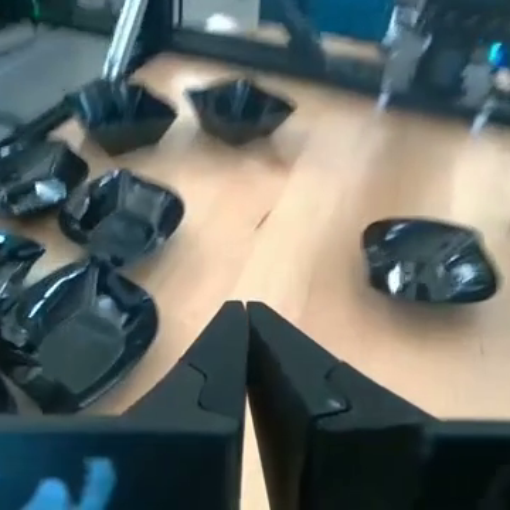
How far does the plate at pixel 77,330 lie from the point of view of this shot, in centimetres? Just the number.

26.4

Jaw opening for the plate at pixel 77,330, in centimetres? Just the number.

8.4

